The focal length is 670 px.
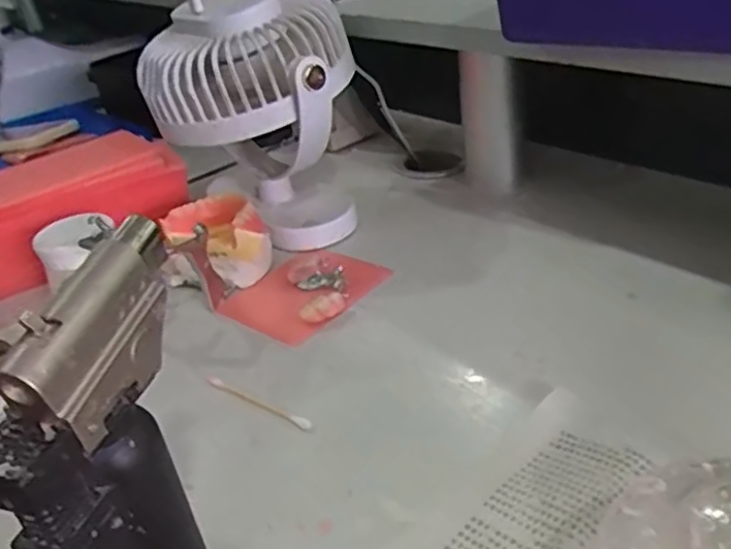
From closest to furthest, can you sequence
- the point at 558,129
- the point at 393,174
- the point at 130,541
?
the point at 130,541 < the point at 558,129 < the point at 393,174

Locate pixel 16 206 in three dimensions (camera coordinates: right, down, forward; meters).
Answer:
(-0.239, -0.046, 0.461)

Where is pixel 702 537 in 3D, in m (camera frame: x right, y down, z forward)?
(0.090, 0.070, 0.180)

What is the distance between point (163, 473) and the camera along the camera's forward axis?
0.193m

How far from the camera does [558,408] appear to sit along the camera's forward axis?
1.044 feet

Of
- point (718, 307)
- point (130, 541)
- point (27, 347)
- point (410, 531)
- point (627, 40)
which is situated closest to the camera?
point (27, 347)

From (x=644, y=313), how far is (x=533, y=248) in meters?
0.094

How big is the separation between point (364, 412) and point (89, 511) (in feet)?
0.570

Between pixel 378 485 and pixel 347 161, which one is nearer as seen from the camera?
pixel 378 485

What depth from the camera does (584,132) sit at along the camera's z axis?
1.668ft

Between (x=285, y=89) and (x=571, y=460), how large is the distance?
29.5 cm

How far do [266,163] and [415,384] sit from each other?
1.024 ft

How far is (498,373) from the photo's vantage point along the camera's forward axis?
1.147 feet

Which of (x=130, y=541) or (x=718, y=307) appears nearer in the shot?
(x=130, y=541)

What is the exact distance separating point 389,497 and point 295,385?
0.089 m

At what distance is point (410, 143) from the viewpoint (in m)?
0.633

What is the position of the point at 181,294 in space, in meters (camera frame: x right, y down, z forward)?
(-0.122, 0.013, 0.445)

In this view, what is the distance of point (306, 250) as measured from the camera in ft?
1.563

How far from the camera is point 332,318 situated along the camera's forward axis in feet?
1.323

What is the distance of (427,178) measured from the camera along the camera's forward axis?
579mm

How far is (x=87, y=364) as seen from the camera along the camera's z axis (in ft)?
0.530

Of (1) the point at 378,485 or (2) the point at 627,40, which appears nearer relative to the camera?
(1) the point at 378,485

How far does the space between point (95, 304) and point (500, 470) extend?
0.624ft
